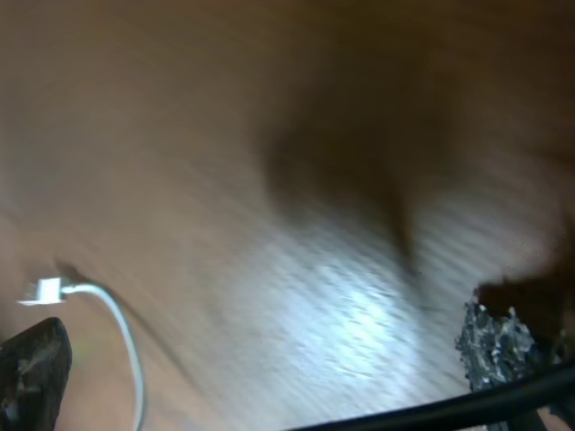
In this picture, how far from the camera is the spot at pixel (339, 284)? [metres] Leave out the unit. 0.118
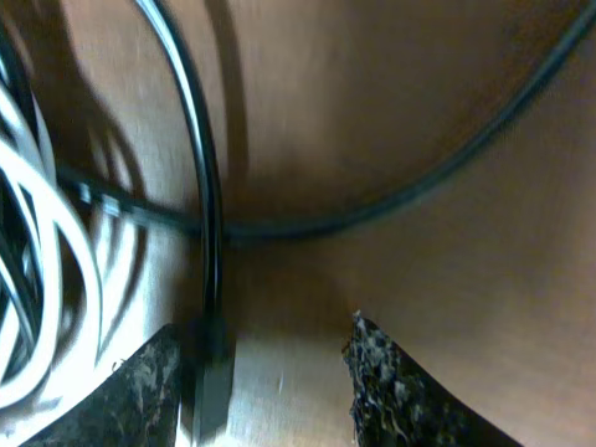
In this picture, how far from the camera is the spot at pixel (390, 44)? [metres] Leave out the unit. 0.087
